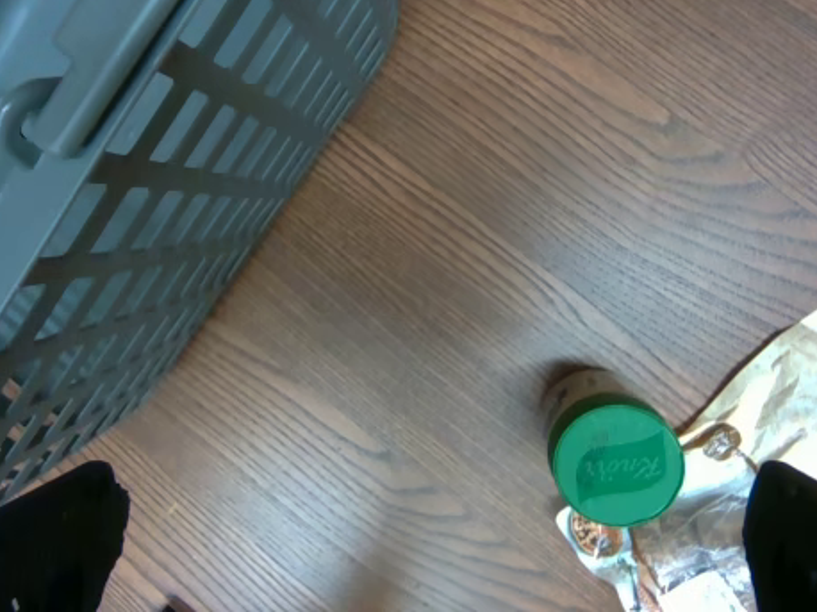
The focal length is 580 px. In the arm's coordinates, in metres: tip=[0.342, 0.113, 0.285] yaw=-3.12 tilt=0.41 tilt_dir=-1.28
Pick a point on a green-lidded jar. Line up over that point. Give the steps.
Green-lidded jar: pixel (612, 441)
Where the gripper would land: (456, 315)
Gap right in the image ≈ 0.085 m
Gap up in the image ≈ -0.055 m
Image right, in the arm's axes = (cos(yaw), sin(yaw)) = (cos(-3.12), sin(-3.12)) = (-1.000, -0.022)
Image up, in the arm's axes = (-sin(yaw), cos(yaw)) = (0.022, -1.000)
Move = gap right × image right + gap up × image up = 0.085 × (-1.000, -0.022) + (-0.055) × (0.022, -1.000) = (-0.086, 0.053) m
Goal = tip + move = (0.342, 0.113) + (-0.086, 0.053) = (0.256, 0.166) m
Length of the move = √((-0.086)² + 0.053²) = 0.101 m
Lined up before the move (within 0.02 m)? 0.101 ≥ 0.02, so no
